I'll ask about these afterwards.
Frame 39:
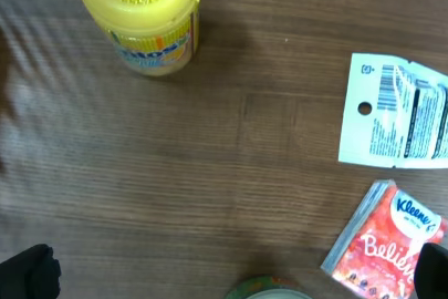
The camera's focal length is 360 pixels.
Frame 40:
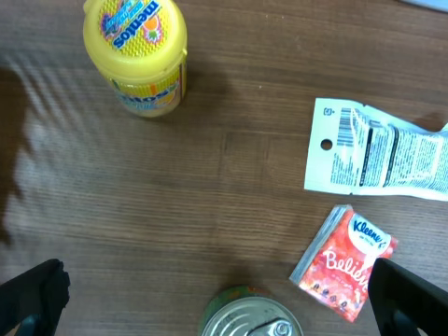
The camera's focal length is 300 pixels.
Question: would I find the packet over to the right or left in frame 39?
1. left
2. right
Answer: 2.

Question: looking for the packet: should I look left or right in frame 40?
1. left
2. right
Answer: 2.

